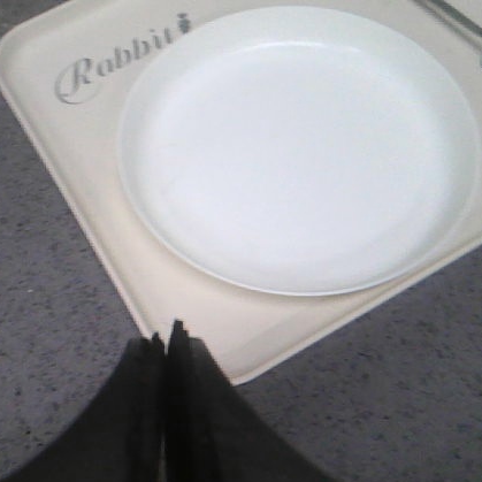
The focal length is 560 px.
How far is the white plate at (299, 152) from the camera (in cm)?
28.9
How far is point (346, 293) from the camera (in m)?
0.274
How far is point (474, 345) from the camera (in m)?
0.259
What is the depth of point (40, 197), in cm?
32.4
